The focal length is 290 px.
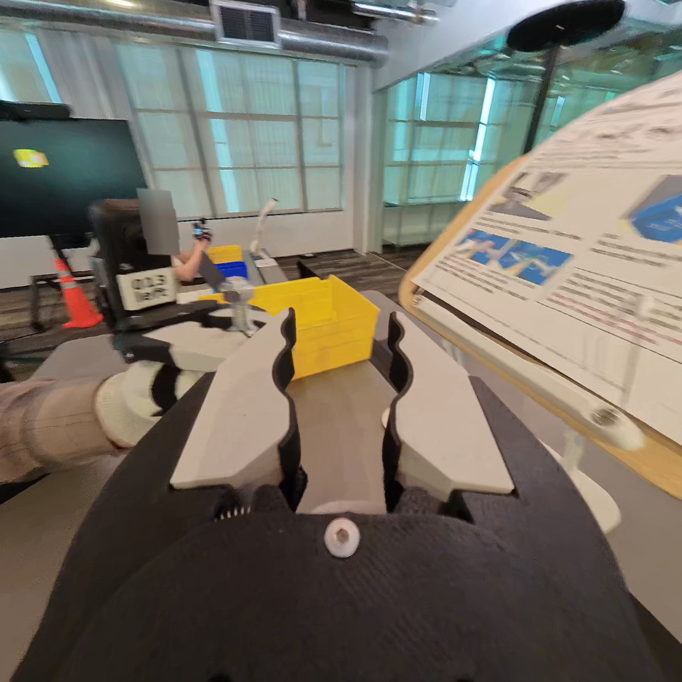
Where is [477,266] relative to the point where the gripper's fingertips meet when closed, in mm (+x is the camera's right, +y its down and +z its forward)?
(147, -65, 155)

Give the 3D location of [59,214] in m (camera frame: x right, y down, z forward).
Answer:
(-2.791, -1.257, 2.840)

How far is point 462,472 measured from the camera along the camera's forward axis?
0.210 ft

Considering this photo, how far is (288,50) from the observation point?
3511 millimetres

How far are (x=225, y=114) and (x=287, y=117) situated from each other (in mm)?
915

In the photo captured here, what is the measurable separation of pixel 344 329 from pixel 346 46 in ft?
16.18

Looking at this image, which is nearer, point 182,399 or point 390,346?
point 182,399

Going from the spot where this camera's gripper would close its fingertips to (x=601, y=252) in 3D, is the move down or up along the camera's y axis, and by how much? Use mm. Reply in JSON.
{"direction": "up", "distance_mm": 56}

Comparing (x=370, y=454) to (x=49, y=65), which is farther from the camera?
(x=49, y=65)

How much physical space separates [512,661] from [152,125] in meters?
5.54

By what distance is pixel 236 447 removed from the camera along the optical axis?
0.226ft

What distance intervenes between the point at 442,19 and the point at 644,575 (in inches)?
178.39

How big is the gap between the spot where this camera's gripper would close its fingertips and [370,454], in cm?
25.9

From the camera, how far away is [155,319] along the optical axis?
20.5 cm

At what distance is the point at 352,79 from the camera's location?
4452 mm

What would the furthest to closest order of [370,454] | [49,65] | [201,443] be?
[49,65] > [370,454] > [201,443]

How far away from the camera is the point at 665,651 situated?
0.678 ft

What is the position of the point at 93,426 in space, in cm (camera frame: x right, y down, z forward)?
(-23.3, 8.0, 26.9)

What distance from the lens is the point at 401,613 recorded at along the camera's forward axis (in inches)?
1.63

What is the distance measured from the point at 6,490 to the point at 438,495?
18.90 inches

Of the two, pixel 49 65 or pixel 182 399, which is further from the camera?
pixel 49 65

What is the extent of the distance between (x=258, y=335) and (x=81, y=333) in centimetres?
393.4

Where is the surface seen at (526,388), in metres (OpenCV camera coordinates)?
(0.141, 0.036, 0.218)

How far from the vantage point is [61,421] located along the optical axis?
26.6cm

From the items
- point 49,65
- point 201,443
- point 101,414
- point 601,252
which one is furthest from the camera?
point 49,65

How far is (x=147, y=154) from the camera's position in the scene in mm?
4031

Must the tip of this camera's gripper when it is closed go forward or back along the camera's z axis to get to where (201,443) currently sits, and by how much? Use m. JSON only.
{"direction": "back", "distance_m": 0.083}
